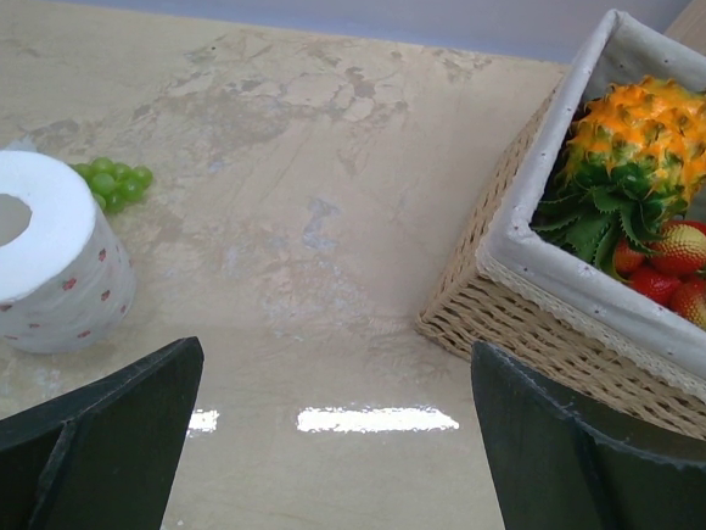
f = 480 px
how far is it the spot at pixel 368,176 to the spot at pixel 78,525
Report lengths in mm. 435 millimetres
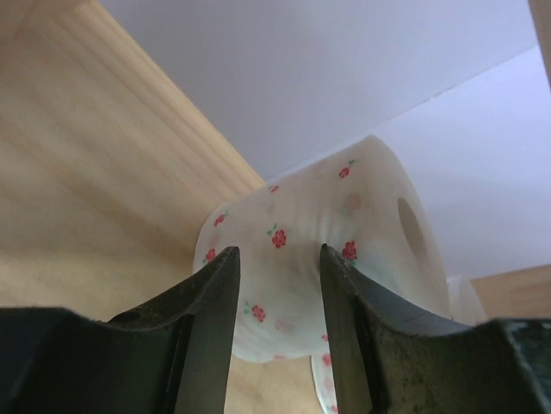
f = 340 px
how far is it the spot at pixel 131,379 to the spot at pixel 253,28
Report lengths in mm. 343 millimetres
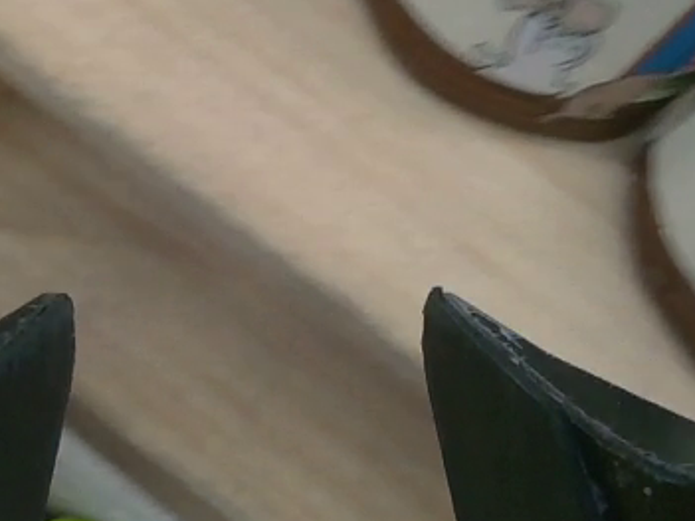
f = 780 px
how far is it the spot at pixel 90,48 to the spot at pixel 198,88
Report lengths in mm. 31 millimetres
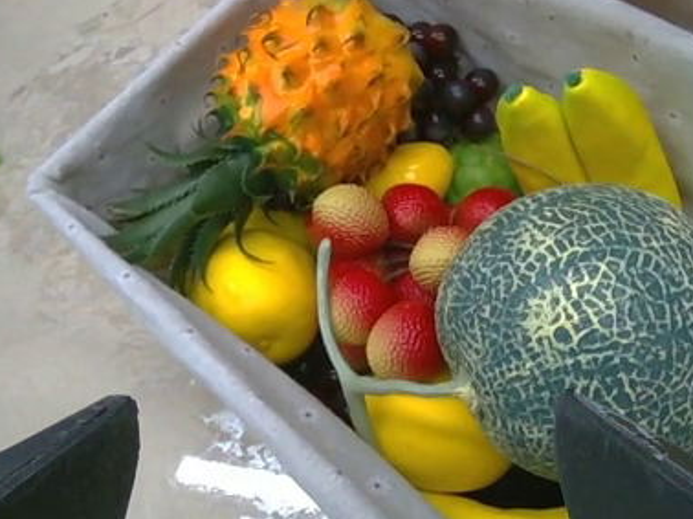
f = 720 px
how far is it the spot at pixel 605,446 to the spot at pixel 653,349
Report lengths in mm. 132 millimetres
